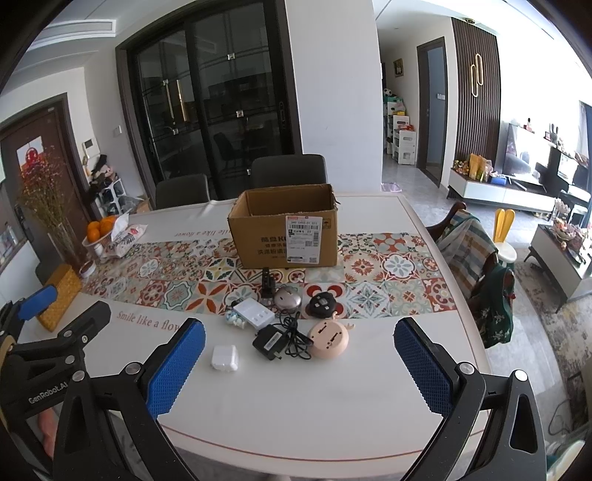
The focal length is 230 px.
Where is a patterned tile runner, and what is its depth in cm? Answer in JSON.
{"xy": [370, 266], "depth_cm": 52.5}
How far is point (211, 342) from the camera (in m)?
0.403
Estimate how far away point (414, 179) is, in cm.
282.9
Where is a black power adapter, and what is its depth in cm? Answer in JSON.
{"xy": [268, 342], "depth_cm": 36.4}
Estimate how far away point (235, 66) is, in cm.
122.4
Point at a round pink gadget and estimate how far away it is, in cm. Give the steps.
Location: (329, 339)
Endpoints: (310, 339), (348, 339)
Apparent span = 348 − 310 = 38 px
Real span ≈ 6.2 cm
Depth = focal length × real span ÷ apparent span = 230 × 6.2 ÷ 38 = 37.5 cm
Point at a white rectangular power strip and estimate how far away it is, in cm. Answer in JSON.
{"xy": [255, 313], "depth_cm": 42.8}
